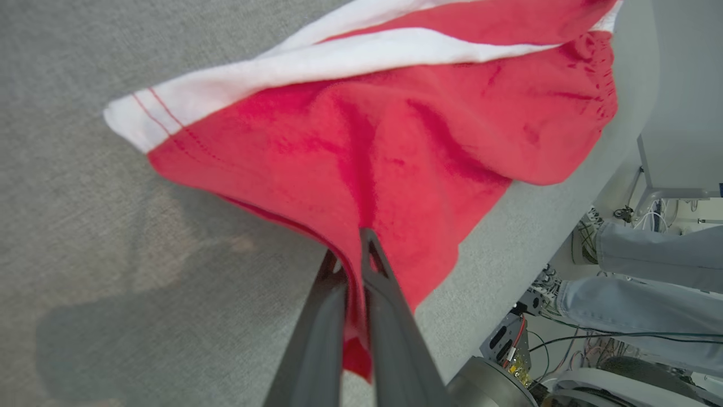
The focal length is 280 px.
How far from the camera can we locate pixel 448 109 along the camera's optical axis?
0.144m

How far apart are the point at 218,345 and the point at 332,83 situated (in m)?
0.136

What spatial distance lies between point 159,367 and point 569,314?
83.0cm

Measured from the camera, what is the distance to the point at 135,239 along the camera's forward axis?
0.372ft

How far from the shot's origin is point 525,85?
0.627 ft

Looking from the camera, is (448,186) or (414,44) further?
(448,186)

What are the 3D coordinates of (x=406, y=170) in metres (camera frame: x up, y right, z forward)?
(0.023, 0.023, 0.139)

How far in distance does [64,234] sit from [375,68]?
0.145 m

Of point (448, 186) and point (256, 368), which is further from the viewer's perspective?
point (448, 186)

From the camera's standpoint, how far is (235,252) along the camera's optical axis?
0.135 meters

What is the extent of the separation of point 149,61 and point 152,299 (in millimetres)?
102

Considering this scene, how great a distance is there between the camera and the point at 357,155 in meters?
0.131

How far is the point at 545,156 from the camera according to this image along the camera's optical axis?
20.8 cm

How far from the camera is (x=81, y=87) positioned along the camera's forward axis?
0.102 meters

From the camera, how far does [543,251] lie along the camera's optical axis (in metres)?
0.281

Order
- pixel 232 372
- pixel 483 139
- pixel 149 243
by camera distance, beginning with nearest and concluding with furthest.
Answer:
pixel 149 243 < pixel 232 372 < pixel 483 139

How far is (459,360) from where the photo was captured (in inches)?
9.67

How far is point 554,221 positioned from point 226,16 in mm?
321

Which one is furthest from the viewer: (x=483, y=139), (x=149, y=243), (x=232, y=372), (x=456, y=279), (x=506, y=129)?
(x=456, y=279)

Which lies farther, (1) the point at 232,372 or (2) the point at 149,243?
(1) the point at 232,372

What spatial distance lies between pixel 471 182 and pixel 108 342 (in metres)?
0.206

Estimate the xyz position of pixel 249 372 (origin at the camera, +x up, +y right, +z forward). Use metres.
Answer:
(-0.083, -0.058, 0.144)

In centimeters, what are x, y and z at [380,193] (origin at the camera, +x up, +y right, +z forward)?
(1.1, 1.0, 13.5)
